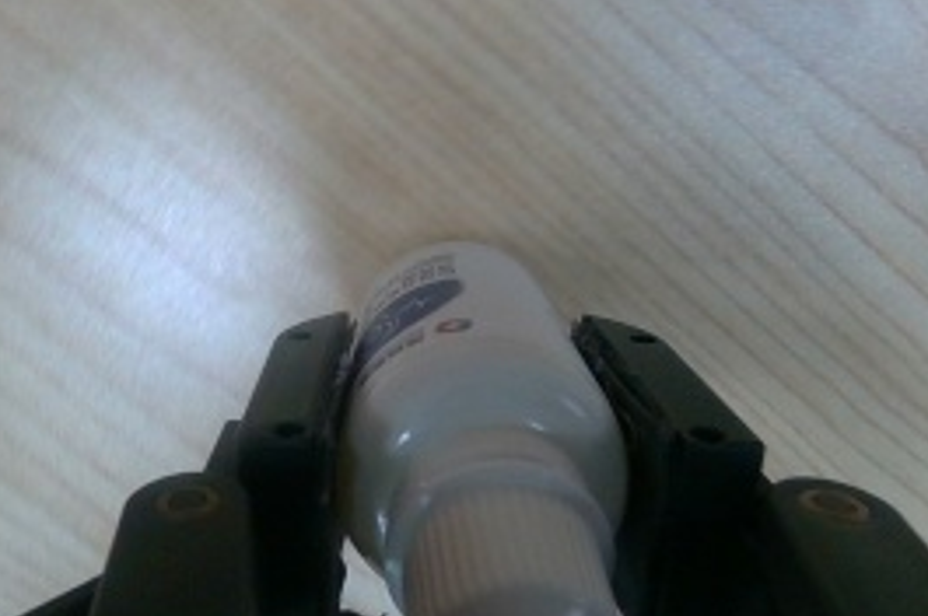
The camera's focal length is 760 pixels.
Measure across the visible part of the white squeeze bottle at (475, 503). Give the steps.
Actual size ≈ 3.0 cm
Edge pixels: (340, 501), (621, 506)
Size in pixels = √((621 - 340)² + (506 - 501)²) = 281 px
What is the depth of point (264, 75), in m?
0.11
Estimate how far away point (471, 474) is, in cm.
7.0
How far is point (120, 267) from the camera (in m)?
0.12
